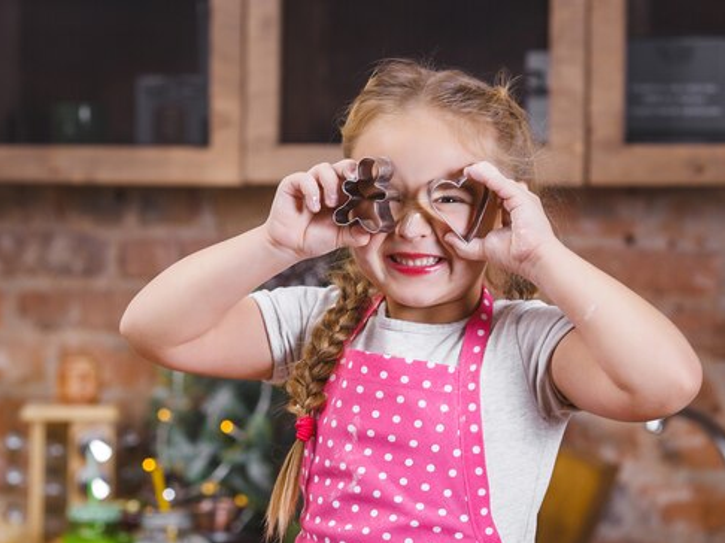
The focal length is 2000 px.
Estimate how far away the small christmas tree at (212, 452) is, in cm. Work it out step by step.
Endpoints: (239, 381), (239, 528)
True size ≈ 20.7 cm
Apparent size = 528 − 381 = 147 px
Depth = focal length × true size ÷ apparent size = 2000 × 20.7 ÷ 147 = 281.6 cm
